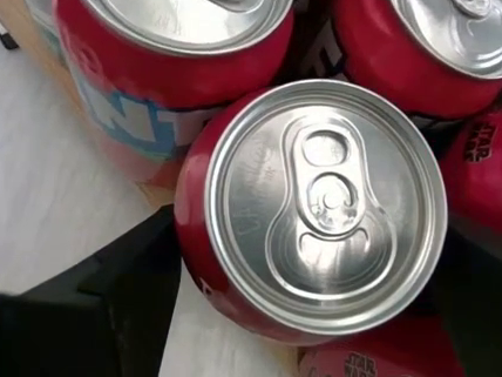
required jaw opening for the red cola can seen at [310, 210] (cm) = 6.3
the red cola can seen at [310, 210] range from camera (cm) = 8.3
